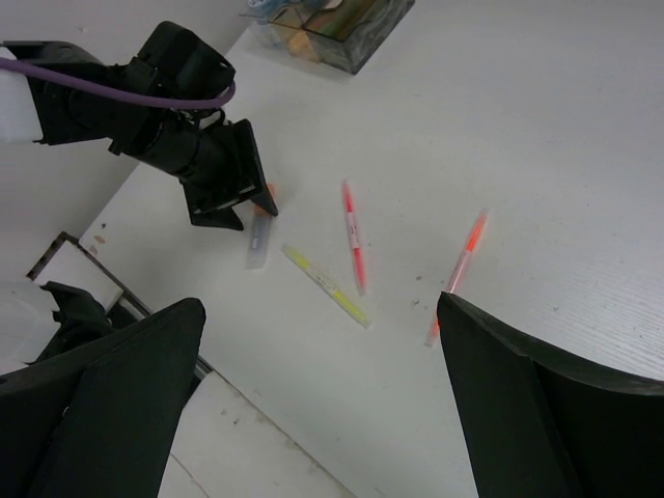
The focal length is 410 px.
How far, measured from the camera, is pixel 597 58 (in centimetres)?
45.5

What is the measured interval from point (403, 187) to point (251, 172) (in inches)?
6.84

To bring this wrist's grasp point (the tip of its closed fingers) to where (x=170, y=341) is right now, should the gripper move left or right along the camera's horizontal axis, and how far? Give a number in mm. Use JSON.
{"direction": "left", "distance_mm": 42}

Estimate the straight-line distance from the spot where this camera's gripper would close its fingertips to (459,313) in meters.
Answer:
0.049

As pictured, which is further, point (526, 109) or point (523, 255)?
point (526, 109)

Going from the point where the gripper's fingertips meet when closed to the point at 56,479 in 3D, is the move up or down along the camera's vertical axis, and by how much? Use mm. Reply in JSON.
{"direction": "down", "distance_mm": 21}

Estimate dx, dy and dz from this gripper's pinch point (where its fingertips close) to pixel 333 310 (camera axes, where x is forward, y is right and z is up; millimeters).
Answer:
(298, 5, -45)

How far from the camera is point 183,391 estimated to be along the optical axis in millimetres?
129

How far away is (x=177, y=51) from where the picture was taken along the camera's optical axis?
340 millimetres

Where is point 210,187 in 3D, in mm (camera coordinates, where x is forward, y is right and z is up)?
(447, -135, 71)

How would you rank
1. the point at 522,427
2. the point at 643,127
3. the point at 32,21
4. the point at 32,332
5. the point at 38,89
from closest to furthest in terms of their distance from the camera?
the point at 522,427
the point at 38,89
the point at 32,332
the point at 643,127
the point at 32,21

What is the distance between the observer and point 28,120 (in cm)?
28.0

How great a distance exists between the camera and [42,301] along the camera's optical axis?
38.1cm

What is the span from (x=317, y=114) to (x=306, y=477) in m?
0.452

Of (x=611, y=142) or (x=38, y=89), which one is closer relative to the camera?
(x=38, y=89)

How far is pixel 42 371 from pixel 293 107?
0.576 meters

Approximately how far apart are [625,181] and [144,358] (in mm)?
446

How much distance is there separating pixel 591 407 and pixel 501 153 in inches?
17.22

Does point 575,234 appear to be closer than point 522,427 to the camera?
No

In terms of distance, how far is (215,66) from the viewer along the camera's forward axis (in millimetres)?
358

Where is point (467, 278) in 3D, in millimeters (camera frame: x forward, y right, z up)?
(408, 133, -27)

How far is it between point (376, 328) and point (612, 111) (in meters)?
0.335

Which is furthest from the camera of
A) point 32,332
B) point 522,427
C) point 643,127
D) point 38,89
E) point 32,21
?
point 32,21

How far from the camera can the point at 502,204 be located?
426 millimetres

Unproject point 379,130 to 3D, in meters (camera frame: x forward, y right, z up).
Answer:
(0.527, 0.058, 0.157)

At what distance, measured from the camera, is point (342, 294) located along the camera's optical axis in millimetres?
451

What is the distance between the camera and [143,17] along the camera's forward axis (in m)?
0.639
